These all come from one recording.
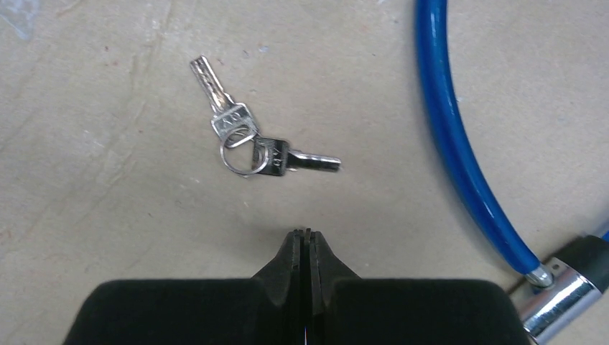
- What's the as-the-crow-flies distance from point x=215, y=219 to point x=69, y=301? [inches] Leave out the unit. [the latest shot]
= 3.5
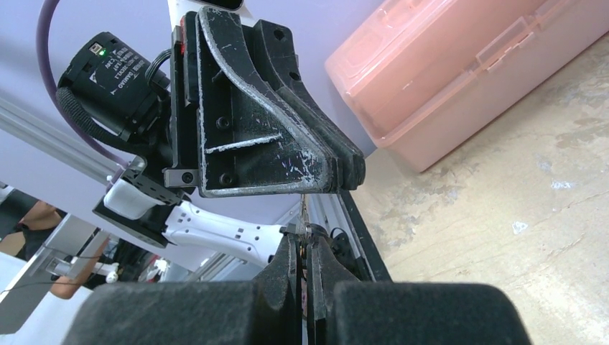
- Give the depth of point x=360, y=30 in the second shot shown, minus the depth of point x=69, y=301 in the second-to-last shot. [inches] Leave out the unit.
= 15.2
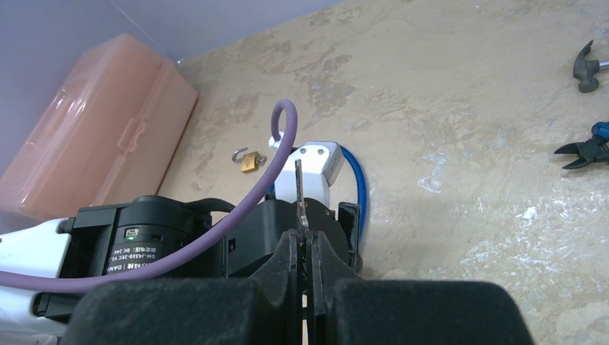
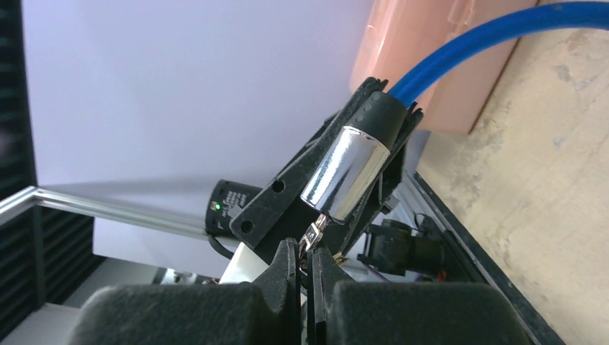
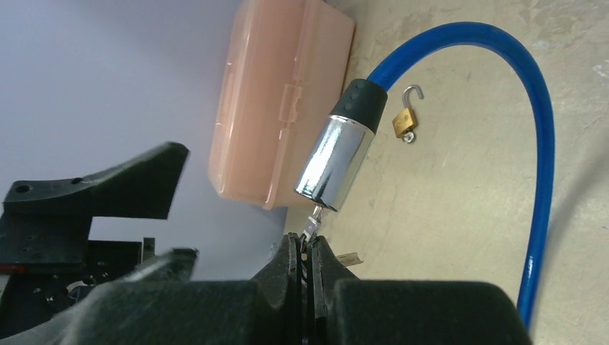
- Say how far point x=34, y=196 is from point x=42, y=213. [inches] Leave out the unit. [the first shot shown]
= 0.3
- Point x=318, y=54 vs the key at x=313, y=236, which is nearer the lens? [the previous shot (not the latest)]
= key at x=313, y=236
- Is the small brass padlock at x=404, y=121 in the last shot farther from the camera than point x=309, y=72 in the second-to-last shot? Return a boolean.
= False
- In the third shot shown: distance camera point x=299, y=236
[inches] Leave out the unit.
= 5.2
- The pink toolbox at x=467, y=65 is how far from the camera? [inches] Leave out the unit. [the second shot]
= 16.7
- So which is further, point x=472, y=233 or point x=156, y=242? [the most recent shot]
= point x=156, y=242
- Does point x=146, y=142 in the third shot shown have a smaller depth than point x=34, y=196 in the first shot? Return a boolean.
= False
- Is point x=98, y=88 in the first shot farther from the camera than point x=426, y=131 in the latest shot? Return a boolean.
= False
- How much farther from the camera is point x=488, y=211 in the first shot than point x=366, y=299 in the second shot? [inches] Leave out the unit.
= 4.4
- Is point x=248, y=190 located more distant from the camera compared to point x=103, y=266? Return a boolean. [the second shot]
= False
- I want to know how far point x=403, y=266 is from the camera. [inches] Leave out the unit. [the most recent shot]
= 17.1
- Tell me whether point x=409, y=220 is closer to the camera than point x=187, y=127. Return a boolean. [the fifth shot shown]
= True
